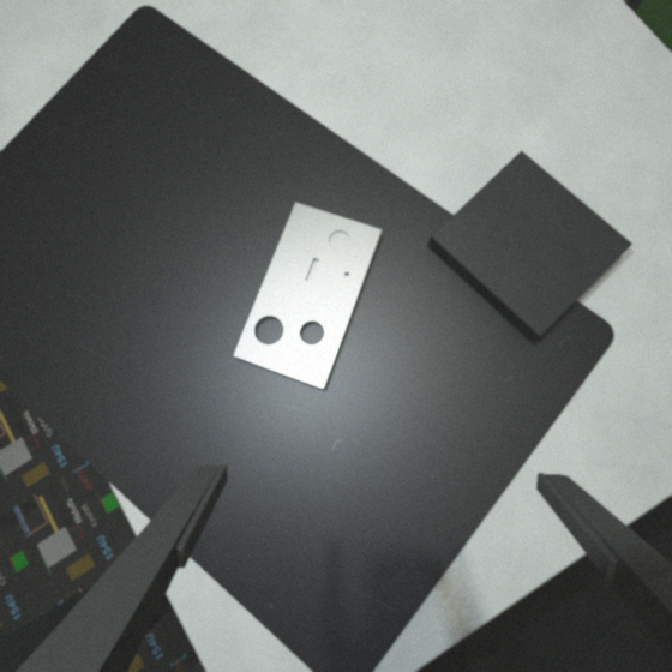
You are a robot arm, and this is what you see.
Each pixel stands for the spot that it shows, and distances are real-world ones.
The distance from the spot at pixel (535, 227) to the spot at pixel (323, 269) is 19.2 centimetres.
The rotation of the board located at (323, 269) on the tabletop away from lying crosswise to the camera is 70 deg.
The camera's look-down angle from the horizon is 79 deg.
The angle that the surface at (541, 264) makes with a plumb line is 90 deg.
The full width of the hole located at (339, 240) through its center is 2.0 centimetres.
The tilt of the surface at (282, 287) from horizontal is 0 deg.
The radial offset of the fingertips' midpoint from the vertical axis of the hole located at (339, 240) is 18.5 centimetres.
